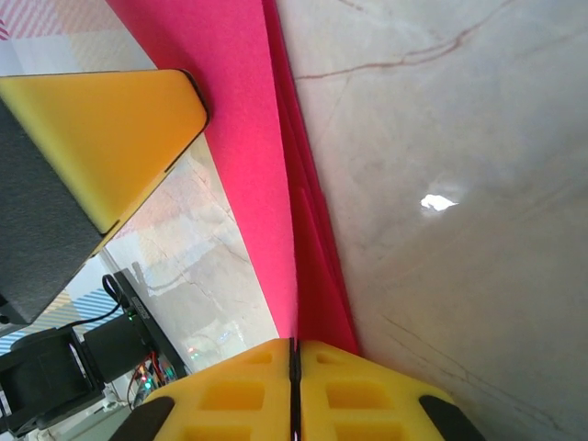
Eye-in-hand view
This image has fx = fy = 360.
The camera sees the paper at pixel (267, 184) at a depth of 3.4 inches.
The camera sees the surface at (489, 332) at a depth of 2.2 inches.
The camera sees the surface at (420, 216) at a depth of 2.2 inches.
The camera sees the surface at (79, 29) at a depth of 6.9 inches.
The camera sees the surface at (46, 62) at a depth of 11.7 inches.
The camera sees the surface at (126, 46) at a depth of 5.3 inches.
The surface at (381, 390) sits 2.6 inches from the camera.
